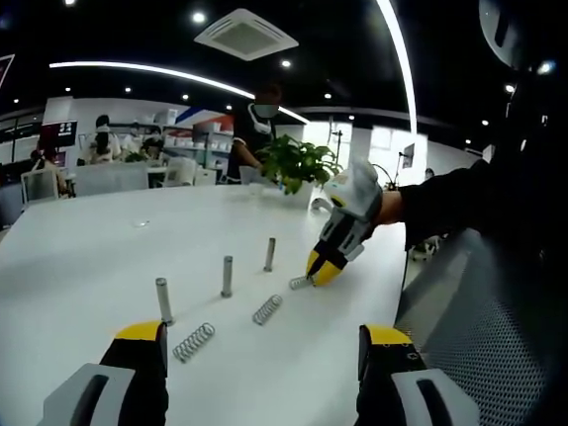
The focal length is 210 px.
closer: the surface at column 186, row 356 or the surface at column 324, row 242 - The surface at column 186, row 356
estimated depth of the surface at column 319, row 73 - 330.3 cm
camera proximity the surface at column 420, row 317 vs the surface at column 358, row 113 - The surface at column 420, row 317
